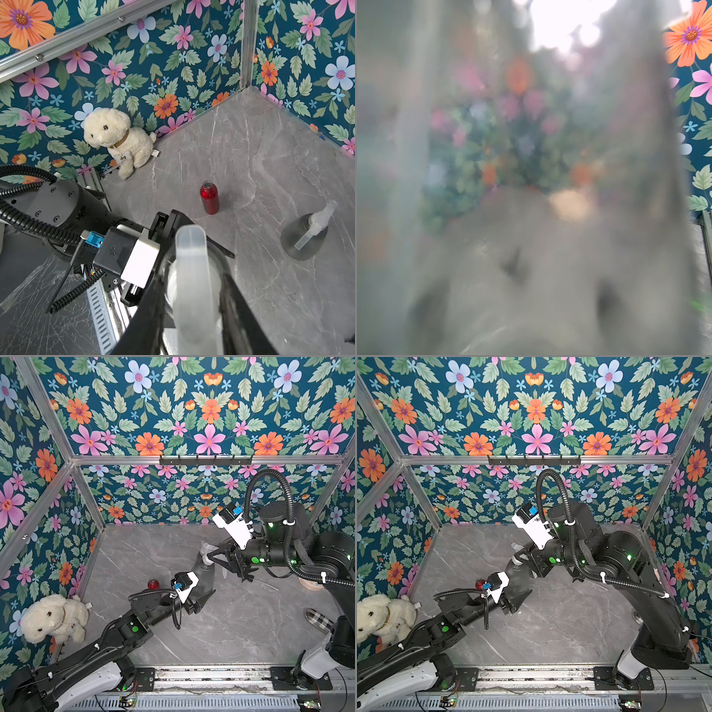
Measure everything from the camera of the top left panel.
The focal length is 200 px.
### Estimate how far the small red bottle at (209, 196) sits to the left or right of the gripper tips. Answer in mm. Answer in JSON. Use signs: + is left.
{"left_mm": -57}

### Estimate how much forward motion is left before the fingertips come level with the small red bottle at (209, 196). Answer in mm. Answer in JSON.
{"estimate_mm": 374}

